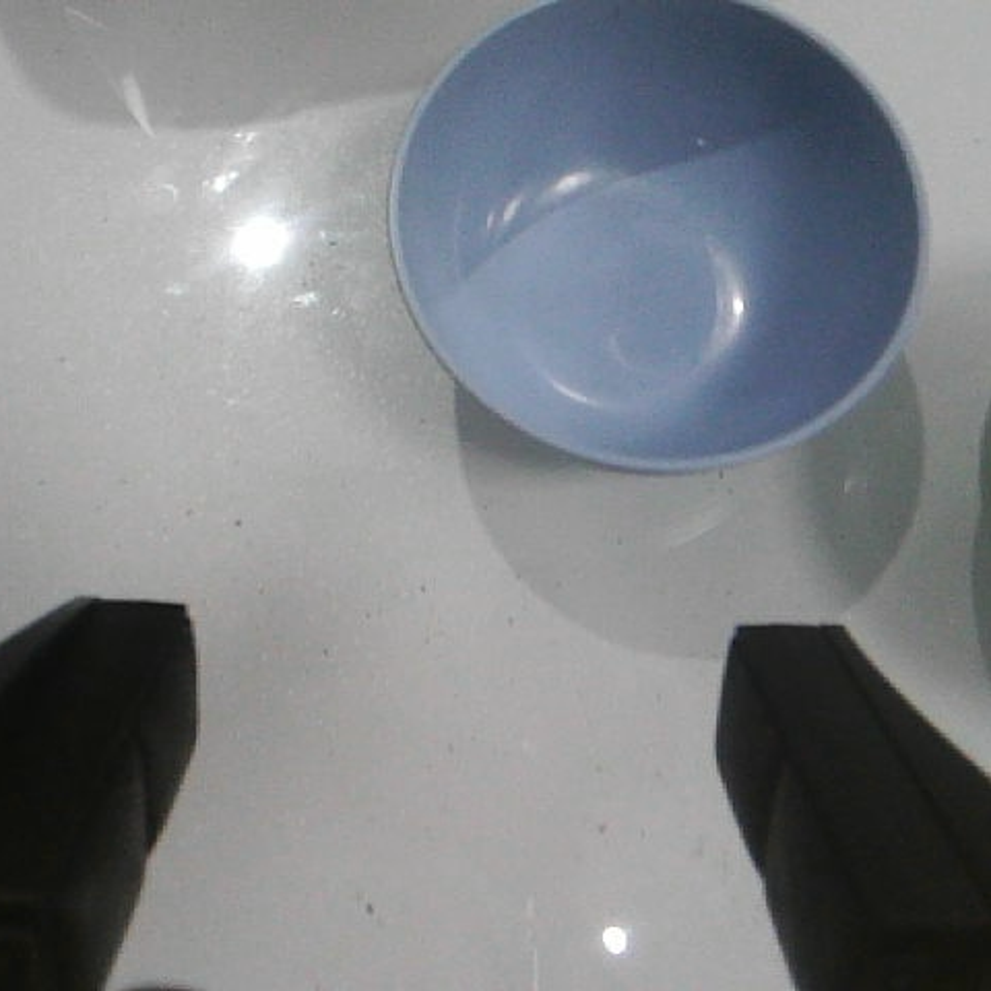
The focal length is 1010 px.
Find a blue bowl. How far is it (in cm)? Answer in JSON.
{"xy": [657, 221], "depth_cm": 31.3}
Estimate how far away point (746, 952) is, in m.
0.26
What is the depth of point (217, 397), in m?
0.30
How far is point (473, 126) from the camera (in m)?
0.28
